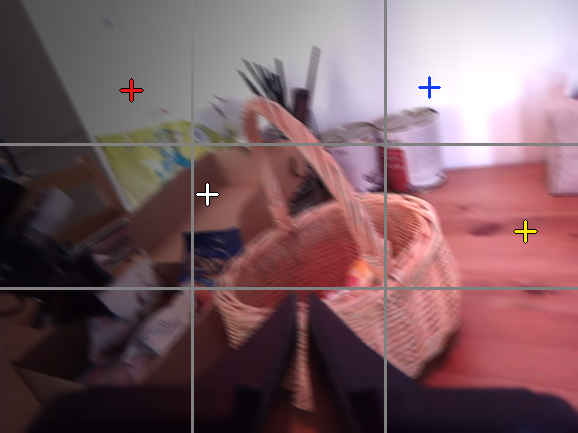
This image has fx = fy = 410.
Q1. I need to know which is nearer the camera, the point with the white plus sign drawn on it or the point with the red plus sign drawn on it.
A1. Looks like the point with the white plus sign drawn on it.

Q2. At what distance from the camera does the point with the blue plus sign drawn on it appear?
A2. Roughly 67.0 cm.

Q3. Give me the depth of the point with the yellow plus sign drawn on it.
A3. The camera is 50.4 cm from the point with the yellow plus sign drawn on it.

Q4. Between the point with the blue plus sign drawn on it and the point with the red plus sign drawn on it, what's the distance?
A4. I'd say 66.2 cm.

